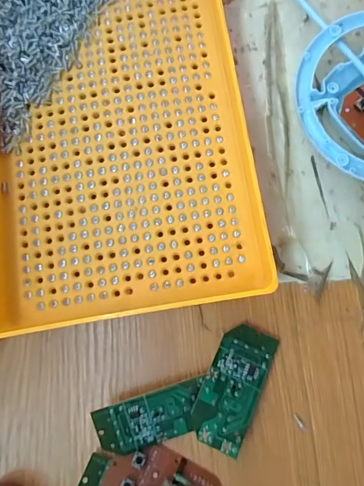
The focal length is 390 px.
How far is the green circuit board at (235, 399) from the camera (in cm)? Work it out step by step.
Edge pixels: (256, 327), (210, 446)
Actual span: about 6.7 cm
Span in pixels = sqrt((256 - 210)^2 + (446 - 327)^2) = 128 px
Depth = focal length * actual span / span in pixels = 390 * 6.7 / 128 = 20.4 cm
